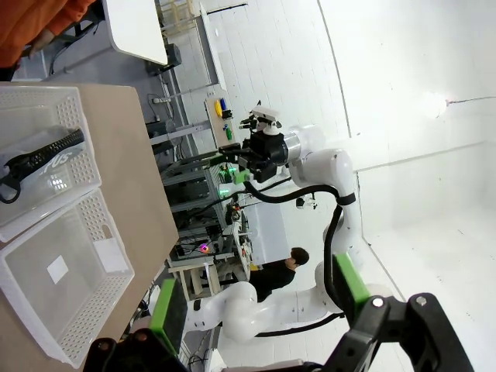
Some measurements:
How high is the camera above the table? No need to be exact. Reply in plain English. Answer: The camera is 420 mm above the table.
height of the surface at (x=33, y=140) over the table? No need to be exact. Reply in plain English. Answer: The surface at (x=33, y=140) is 0 mm above the table.
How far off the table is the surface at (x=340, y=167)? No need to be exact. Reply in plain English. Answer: Relative to the table, the height of the surface at (x=340, y=167) is 577 mm.
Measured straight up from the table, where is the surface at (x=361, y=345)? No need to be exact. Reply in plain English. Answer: Measured up from the table, the surface at (x=361, y=345) is at 438 mm.
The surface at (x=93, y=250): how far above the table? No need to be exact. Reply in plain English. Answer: Measured up from the table, the surface at (x=93, y=250) is at 0 mm.
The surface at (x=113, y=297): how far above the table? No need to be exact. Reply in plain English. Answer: Measured up from the table, the surface at (x=113, y=297) is at 63 mm.
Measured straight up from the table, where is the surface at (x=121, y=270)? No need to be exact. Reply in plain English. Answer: The surface at (x=121, y=270) is 46 mm above the table.
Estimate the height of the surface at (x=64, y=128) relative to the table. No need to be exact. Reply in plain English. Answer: The surface at (x=64, y=128) is 25 mm above the table.
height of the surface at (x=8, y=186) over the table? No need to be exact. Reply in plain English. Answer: The surface at (x=8, y=186) is 62 mm above the table.
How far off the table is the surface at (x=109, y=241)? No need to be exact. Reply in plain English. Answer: Relative to the table, the height of the surface at (x=109, y=241) is 49 mm.
